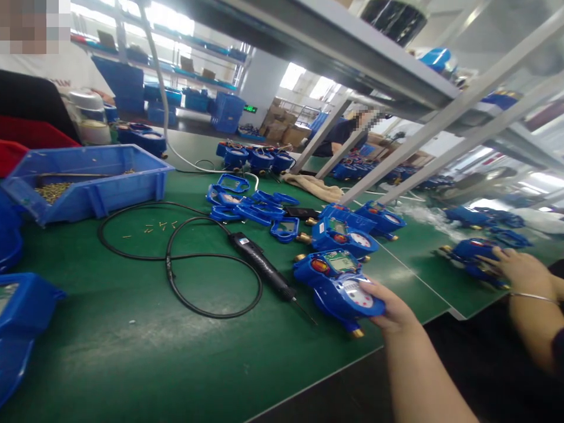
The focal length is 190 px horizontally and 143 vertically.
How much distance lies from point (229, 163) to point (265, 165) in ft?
0.484

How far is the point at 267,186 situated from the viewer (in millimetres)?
768

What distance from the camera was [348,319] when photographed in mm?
354

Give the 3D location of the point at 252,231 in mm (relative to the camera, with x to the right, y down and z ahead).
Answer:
(-79, 71, 489)

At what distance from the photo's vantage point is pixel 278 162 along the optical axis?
0.867 meters

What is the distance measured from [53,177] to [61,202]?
16.0cm

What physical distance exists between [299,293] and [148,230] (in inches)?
13.97

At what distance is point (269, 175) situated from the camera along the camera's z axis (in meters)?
0.863

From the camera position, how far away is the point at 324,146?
182.9 centimetres

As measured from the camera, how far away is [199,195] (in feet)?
1.902

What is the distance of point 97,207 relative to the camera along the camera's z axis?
0.295 m

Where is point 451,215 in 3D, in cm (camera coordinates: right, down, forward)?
(98.2, 2.8, 135.1)

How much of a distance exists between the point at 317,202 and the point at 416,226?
54.1 centimetres

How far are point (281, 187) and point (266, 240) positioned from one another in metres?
0.394

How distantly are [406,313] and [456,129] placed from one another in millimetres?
665

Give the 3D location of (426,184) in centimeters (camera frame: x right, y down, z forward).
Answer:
(110.5, -28.6, 174.2)

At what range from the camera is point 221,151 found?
2.246ft

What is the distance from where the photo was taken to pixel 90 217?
0.994ft
